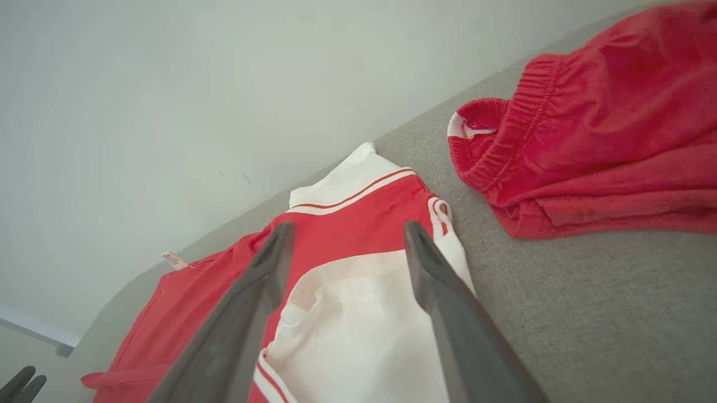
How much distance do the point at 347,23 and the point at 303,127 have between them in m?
0.169

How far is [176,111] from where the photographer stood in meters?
0.477

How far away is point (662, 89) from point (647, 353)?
11.9 cm

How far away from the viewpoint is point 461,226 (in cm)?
18.3

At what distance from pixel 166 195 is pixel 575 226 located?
69.9 cm

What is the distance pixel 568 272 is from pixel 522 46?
1.255 feet

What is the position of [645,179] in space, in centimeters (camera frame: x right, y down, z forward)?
(12.7, -1.9, 11.6)

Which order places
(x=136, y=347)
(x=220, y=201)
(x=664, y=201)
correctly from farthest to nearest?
(x=220, y=201), (x=136, y=347), (x=664, y=201)

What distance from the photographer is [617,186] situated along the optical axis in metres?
0.123

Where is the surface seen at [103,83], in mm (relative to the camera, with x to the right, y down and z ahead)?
(-421, -230, 442)

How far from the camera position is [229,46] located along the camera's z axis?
409mm

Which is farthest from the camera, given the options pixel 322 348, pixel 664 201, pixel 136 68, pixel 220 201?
pixel 220 201

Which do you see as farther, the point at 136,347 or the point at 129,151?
the point at 129,151

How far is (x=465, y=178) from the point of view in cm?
16.5

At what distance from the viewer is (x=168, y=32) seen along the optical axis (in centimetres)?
39.8

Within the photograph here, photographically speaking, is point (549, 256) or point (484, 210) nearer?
point (549, 256)

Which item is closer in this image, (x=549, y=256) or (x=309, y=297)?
(x=549, y=256)

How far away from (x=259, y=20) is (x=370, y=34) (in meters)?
0.159

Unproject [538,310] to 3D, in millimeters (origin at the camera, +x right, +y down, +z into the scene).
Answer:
(84, 41, 126)

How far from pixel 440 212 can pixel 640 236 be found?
3.80 inches

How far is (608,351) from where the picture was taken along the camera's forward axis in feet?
0.335

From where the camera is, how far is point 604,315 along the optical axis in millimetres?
111

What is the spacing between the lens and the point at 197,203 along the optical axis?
1.984 ft
